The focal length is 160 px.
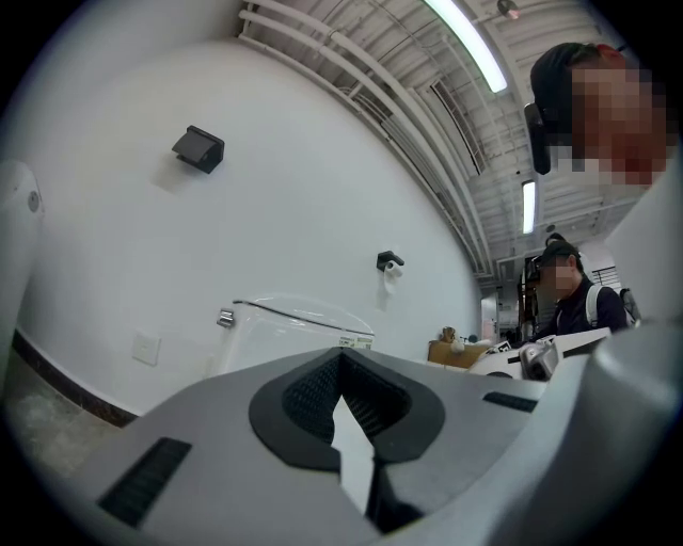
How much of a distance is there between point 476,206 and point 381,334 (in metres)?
2.906

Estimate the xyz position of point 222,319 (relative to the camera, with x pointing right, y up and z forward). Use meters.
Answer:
(-0.193, -0.077, 0.221)

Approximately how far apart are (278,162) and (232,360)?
822 millimetres

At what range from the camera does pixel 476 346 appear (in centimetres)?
93.7

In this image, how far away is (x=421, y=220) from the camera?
61.62 inches

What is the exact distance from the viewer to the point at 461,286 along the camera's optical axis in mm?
2226

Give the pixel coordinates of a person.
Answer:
[566, 299]

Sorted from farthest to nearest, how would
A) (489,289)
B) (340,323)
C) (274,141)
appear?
(489,289) > (274,141) > (340,323)

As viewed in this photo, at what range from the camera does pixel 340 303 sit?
0.761 metres

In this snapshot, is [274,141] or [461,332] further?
[461,332]

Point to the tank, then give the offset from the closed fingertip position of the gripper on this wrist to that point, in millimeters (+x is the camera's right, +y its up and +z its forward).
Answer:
[289,332], offset (-108, -63, 182)

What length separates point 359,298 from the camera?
33.11 inches

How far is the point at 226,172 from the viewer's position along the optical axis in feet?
1.670

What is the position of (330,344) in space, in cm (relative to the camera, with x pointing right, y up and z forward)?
(-2.6, -16.6, 34.8)

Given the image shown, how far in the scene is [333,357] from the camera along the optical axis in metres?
0.094

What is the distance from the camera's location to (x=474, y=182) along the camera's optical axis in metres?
1.891

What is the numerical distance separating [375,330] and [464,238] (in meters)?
3.033

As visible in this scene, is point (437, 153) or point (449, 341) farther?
point (437, 153)

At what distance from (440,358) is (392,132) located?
2405mm
